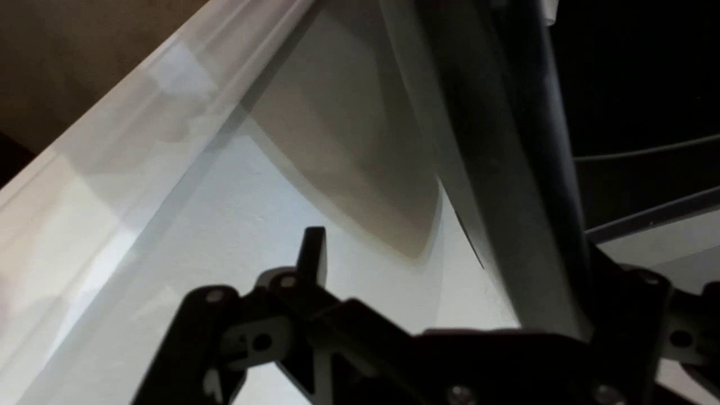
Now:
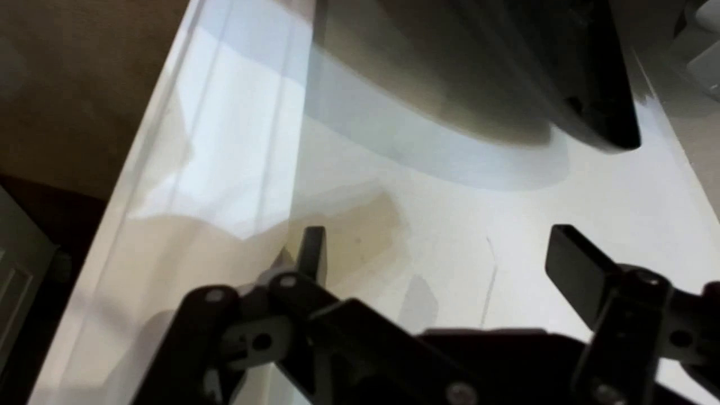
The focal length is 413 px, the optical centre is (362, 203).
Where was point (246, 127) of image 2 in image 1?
[3, 324]
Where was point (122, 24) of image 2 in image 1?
[120, 16]
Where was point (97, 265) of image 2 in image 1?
out of view
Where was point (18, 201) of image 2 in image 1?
out of view
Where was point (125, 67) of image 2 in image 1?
[108, 52]
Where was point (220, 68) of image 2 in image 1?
[12, 253]
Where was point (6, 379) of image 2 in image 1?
out of view
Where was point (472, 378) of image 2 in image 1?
on the gripper
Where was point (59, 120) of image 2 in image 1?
[21, 70]
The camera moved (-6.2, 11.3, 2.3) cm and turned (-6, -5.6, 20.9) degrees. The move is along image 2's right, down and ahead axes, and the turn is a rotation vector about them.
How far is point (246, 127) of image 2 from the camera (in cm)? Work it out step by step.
In image 1: (3, 324)
Lens distortion: small
Corrected for the turn = (3, 324) rotated by (6, 5.6, -20.9) degrees = (130, 373)
Shift in y = 373 - 127 = 246 px
Pixels from centre = 373 - 203 = 170 px
Depth = (focal length * move down - pixels from centre * move ahead) / shift = (413 * 11.3 - 170 * 2.3) / 246 = (4666.9 - 391) / 246 = 4275.9 / 246 = 17.4 cm
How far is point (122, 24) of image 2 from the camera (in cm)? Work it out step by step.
In image 1: (120, 16)
Lens distortion: small
Corrected for the turn = (120, 16) rotated by (6, 5.6, -20.9) degrees = (106, 67)
Shift in y = 67 - 24 = 43 px
Pixels from centre = 67 - 203 = -136 px
Depth = (focal length * move down - pixels from centre * move ahead) / shift = (413 * 11.3 - (-136) * 2.3) / 43 = (4666.9 - (-312.8)) / 43 = 4979.7 / 43 = 115.8 cm
